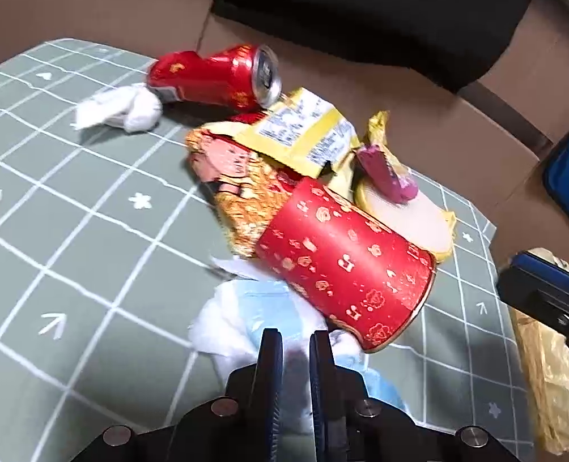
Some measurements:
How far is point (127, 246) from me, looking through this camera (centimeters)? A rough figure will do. 18 cm.
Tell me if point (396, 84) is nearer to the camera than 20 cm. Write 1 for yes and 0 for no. 0
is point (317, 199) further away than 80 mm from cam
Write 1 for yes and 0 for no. 1
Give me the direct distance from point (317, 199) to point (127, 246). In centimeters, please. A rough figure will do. 11 cm.
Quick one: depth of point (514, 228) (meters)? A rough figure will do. 0.42 m.
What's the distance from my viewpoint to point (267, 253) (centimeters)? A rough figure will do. 18 cm.
